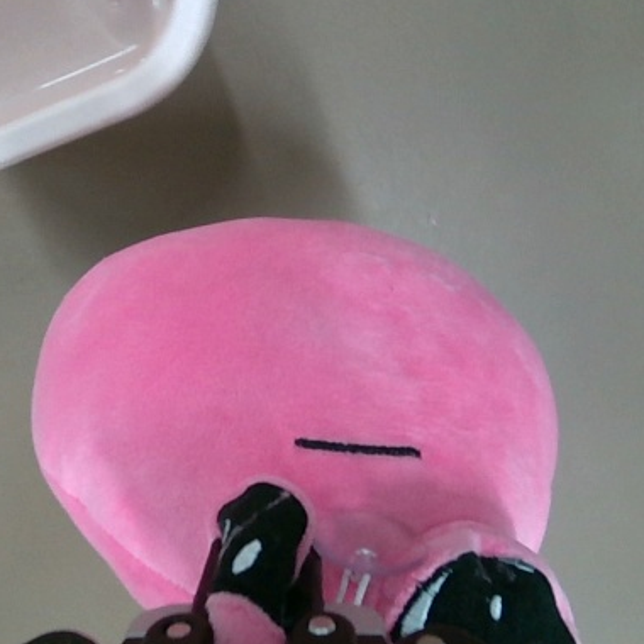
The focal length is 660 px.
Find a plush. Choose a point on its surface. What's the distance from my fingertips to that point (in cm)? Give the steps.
Where the fingertips would meet: at (266, 575), depth ≈ 16.4 cm
Plush: at (283, 388), depth ≈ 19.2 cm
Forward = object depth - fingertip depth = 19.2 - 16.4 = 2.8 cm
Right of the fingertips ≈ 0.3 cm
Down from the fingertips ≈ -4.4 cm
Straight-line distance = √(forward² + right² + down²) = √(2.8² + 0.3² + (-4.4)²) = 5.2 cm
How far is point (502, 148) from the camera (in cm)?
42.8
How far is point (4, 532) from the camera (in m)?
0.49
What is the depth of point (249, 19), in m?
0.38
